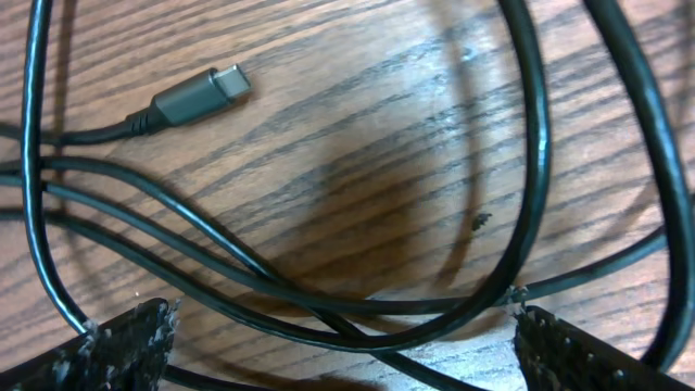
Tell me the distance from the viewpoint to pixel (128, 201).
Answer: 12.0 cm.
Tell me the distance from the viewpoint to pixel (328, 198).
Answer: 11.2 cm.
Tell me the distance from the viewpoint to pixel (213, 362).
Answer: 12.2 cm.
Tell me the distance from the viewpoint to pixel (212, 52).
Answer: 11.1 cm.
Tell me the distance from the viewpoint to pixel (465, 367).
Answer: 11.3 cm.
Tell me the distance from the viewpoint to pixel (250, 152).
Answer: 11.3 cm.
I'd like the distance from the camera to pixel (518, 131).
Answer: 10.3 cm.
